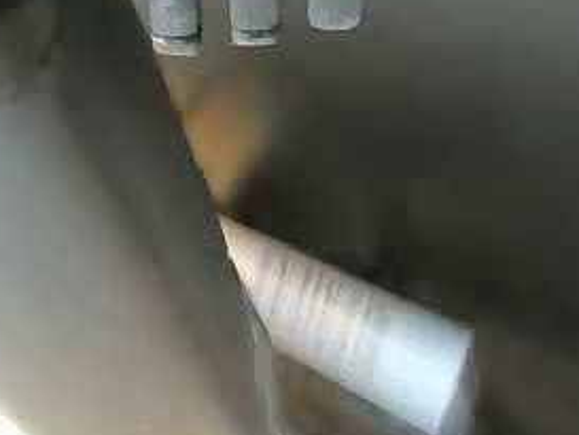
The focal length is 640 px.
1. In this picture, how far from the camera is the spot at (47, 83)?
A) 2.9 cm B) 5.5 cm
B
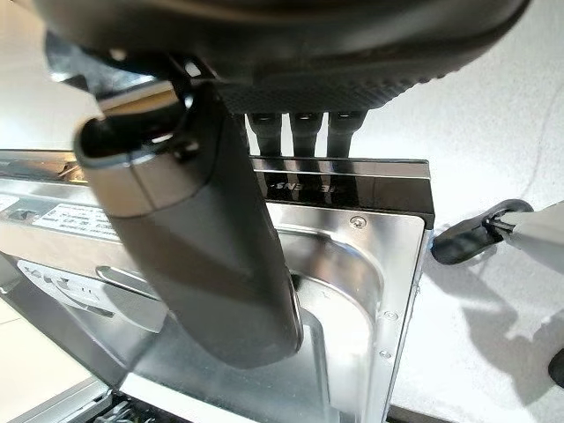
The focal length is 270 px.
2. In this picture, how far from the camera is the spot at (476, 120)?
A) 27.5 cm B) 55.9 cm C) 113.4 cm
B
